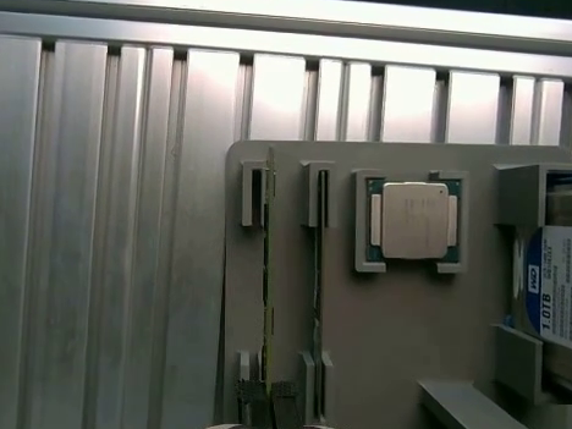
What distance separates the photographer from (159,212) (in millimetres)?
284

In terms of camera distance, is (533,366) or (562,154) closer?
(533,366)

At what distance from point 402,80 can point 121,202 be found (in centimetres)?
18.6

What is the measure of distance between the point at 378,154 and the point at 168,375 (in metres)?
0.182

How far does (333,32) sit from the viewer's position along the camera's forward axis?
30.0 cm

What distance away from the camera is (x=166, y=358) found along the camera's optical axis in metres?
0.283

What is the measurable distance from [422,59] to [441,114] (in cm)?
3.6

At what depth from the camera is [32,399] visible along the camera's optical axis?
0.276m

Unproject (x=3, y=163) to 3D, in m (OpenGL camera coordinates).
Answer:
(-0.170, 0.031, -0.274)

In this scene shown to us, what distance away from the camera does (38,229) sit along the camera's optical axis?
276mm

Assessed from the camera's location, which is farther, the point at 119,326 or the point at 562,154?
the point at 562,154

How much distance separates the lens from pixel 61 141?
0.911 ft

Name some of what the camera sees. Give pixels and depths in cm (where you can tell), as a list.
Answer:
- ram [269, 270]
- table [73, 281]: 27.8 cm
- grey fixture plate [391, 330]: 29.2 cm
- square CPU [413, 221]: 27.9 cm

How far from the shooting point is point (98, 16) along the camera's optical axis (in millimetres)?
283

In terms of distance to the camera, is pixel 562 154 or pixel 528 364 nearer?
pixel 528 364

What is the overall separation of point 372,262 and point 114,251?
15.2 cm

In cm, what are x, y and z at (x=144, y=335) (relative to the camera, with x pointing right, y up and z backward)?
(-8.5, -7.3, -28.3)

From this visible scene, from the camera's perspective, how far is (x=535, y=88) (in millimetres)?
310
